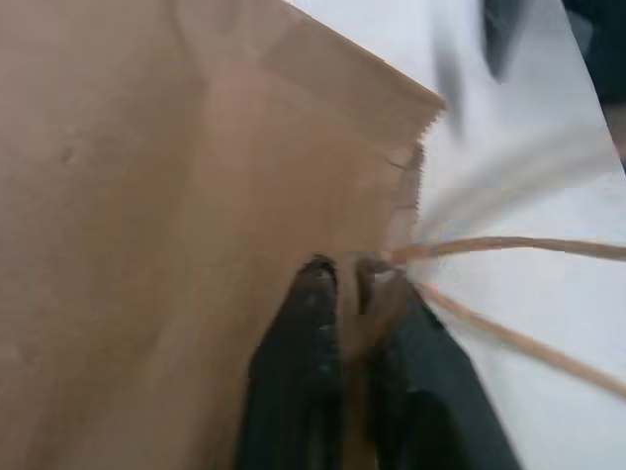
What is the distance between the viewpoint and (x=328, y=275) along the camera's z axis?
0.08m

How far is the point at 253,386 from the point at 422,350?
2.8 cm

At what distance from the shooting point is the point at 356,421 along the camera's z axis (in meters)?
0.07

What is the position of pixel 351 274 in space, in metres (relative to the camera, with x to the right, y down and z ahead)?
(0.008, 0.008, 0.083)

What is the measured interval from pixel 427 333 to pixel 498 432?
18 mm

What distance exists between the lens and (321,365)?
0.06 metres

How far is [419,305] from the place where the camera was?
2.93 inches

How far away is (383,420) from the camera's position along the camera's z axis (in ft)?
0.21

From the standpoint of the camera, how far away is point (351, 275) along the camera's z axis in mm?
83

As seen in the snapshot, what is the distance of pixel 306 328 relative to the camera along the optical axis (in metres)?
0.07

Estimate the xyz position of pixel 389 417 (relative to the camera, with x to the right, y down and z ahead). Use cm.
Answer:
(1.2, 2.9, 6.2)

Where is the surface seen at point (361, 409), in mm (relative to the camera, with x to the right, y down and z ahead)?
(9, 31, 69)

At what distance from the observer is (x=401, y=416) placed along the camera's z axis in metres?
0.06

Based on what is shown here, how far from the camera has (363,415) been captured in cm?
6.9
